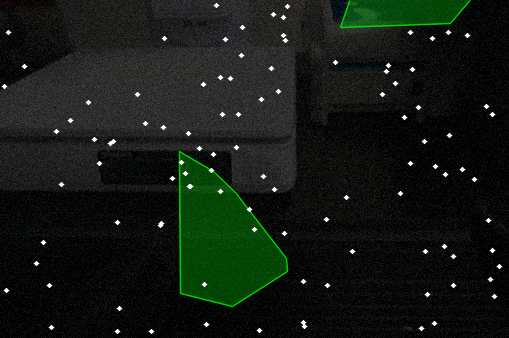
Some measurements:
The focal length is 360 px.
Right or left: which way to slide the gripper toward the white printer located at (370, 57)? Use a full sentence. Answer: To grasp the white printer located at (370, 57), the jaws have to slide right.
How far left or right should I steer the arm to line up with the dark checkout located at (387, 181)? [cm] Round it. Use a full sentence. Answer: The sideways correction needed to align the end effector with the dark checkout located at (387, 181) is 10cm right.
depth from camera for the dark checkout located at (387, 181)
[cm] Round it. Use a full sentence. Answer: From the lens, the dark checkout located at (387, 181) is about 42cm away.
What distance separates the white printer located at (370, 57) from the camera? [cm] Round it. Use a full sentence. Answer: The camera depth at the white printer located at (370, 57) is 48cm.
